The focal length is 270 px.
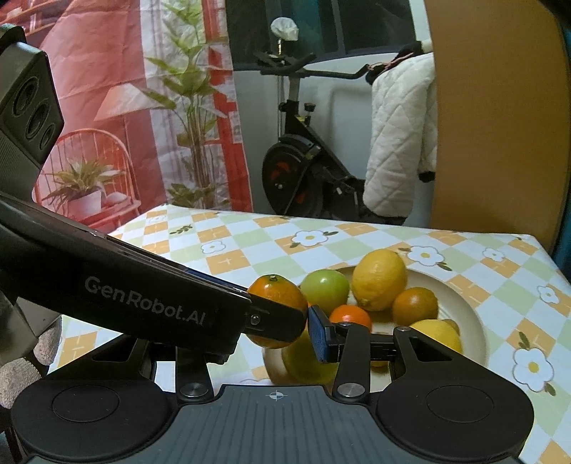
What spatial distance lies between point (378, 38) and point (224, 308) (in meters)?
1.51

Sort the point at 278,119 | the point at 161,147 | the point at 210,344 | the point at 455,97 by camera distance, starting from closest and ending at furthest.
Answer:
the point at 210,344 → the point at 455,97 → the point at 161,147 → the point at 278,119

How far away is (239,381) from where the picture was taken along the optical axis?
0.20 metres

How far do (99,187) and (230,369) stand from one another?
0.92 m

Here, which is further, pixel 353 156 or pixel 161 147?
pixel 353 156

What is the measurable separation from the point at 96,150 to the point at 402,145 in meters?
1.01

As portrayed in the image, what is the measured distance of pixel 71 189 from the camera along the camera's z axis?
745 millimetres

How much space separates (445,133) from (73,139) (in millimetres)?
1109

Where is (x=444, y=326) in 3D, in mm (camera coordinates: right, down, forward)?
(118, 53, 154)

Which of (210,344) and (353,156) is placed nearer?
(210,344)

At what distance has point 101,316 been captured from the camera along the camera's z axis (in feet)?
0.17

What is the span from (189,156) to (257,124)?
0.65 m

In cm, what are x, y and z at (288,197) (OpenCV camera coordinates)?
(6.7, -27.3, 137.3)

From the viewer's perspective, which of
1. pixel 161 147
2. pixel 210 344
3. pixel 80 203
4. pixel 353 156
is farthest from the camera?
pixel 353 156

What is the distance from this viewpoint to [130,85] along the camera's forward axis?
74.0 cm

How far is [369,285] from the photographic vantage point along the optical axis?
22.7cm

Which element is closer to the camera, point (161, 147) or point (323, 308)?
point (323, 308)

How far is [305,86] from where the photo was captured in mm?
1317

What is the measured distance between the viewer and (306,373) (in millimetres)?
154

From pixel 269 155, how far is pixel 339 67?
2.039 feet

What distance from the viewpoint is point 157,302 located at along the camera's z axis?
0.195 ft

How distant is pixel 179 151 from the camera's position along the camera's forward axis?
970mm

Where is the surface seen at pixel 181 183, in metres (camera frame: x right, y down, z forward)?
(-0.385, -0.275, 1.027)
